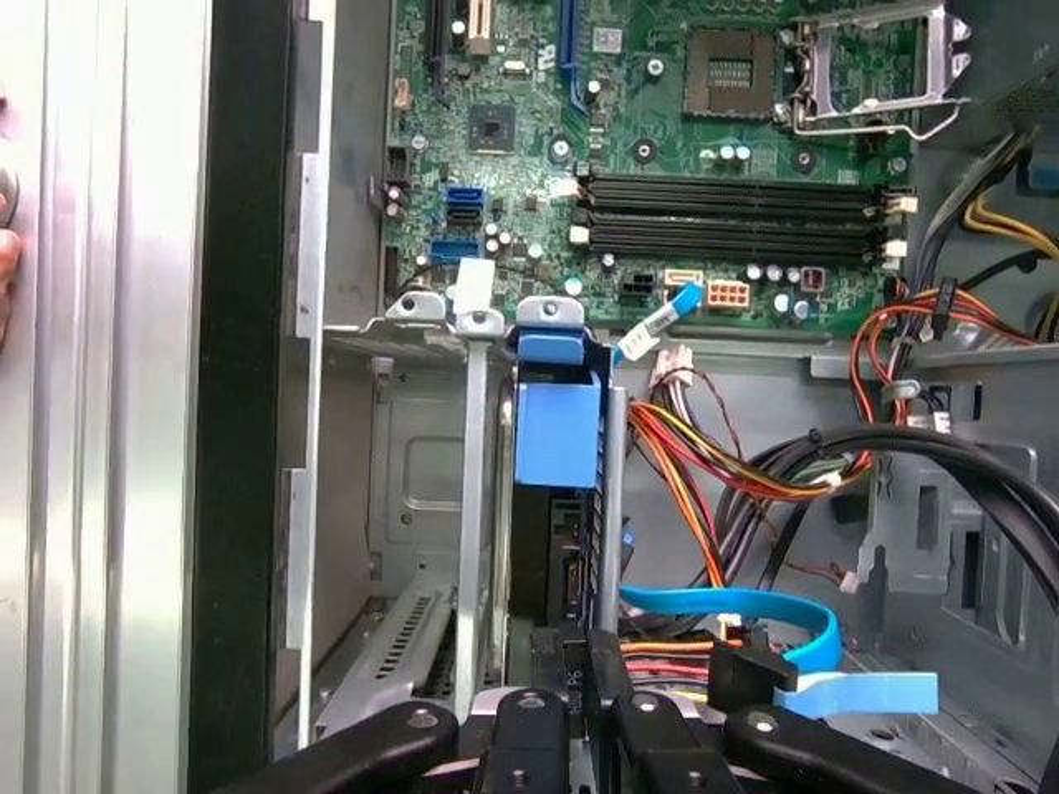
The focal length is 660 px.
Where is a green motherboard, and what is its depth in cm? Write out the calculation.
Position in the image: (646, 100)
Endpoints: (389, 153), (907, 170)
Size in pixels = √((907 - 389)² + (170 - 153)²) = 518 px
Physical size ≈ 23.9 cm
Distance from the camera = focal length · physical size / size in pixels = 660 · 23.9 / 518 = 30.5 cm
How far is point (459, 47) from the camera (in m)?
0.302
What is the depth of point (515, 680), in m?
0.172
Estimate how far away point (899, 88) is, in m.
0.300
